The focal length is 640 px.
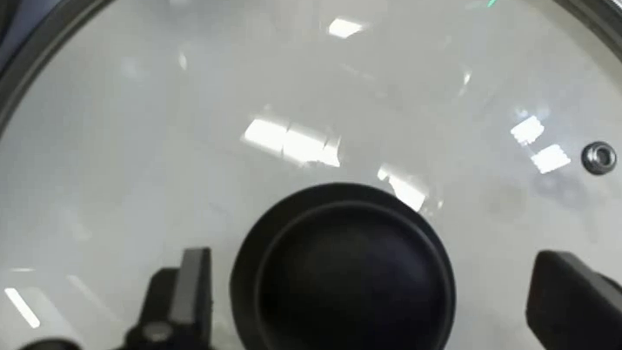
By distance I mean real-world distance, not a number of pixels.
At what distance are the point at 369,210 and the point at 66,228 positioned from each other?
10.7 centimetres

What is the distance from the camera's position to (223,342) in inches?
8.02

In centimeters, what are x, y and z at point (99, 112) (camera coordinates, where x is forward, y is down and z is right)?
(21.6, -2.2, -7.3)

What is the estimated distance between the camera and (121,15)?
0.724 ft

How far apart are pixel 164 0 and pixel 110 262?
0.304 feet

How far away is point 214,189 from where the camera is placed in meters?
0.214

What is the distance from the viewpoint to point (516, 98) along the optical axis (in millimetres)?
222

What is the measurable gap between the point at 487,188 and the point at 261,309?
0.310 ft

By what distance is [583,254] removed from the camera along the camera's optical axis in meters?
0.216

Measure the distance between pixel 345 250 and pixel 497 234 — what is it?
7.3 cm

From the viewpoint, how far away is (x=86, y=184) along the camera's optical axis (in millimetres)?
213

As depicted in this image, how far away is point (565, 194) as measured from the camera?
21.8 centimetres

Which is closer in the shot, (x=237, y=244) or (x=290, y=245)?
(x=290, y=245)

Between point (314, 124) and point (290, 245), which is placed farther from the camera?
point (314, 124)

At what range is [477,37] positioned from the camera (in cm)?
22.4

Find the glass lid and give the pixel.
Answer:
(181, 107)

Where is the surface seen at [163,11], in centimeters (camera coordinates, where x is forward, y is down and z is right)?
(22.1, -5.7, -5.1)
